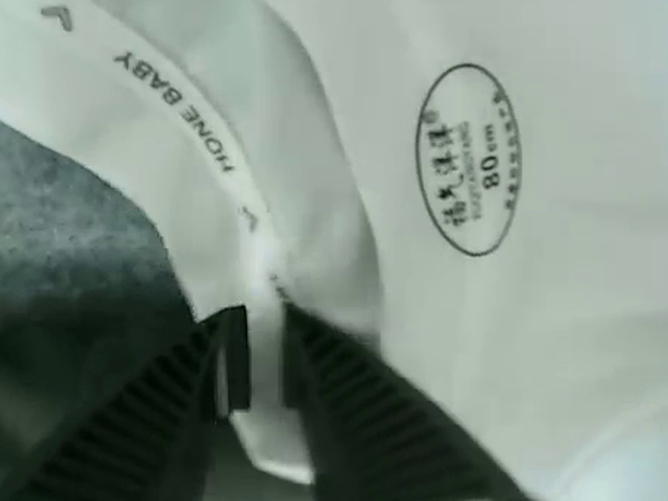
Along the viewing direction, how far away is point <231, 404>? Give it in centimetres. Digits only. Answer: 14.3
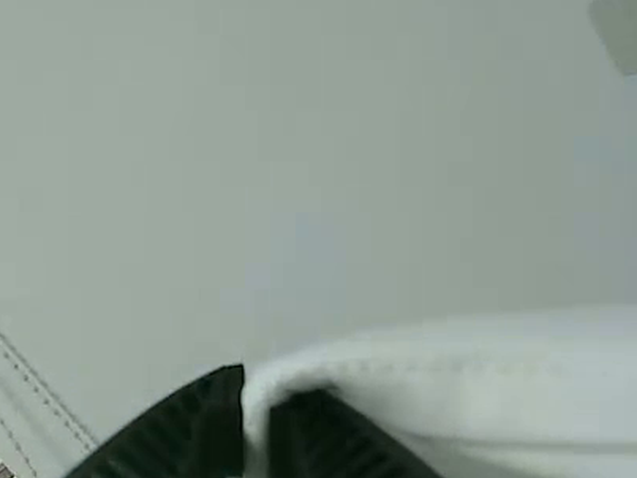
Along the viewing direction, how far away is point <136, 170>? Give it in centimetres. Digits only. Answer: 56.9
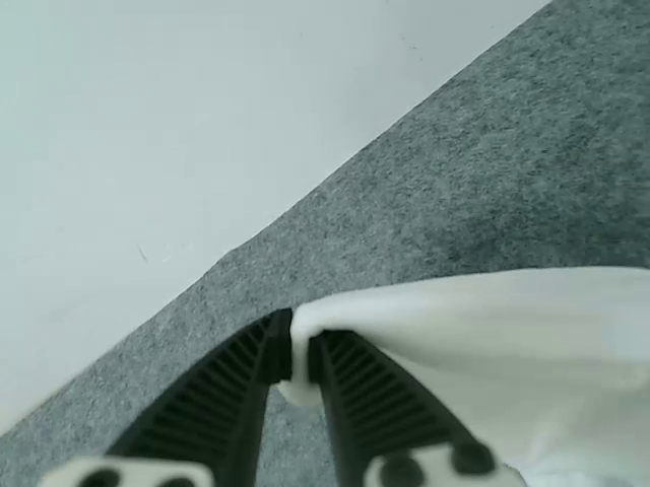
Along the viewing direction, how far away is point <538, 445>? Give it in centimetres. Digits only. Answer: 16.3
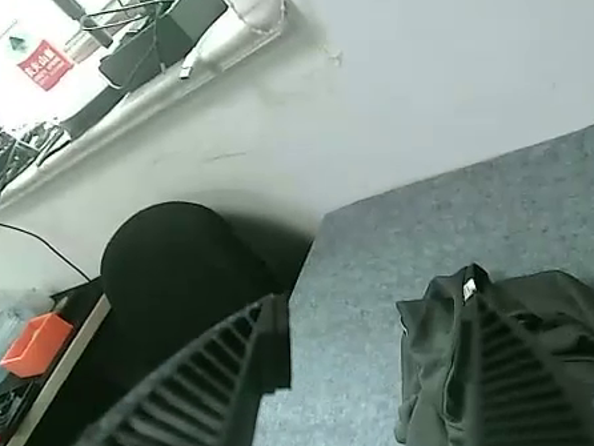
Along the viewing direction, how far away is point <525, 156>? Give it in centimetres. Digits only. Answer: 62.3
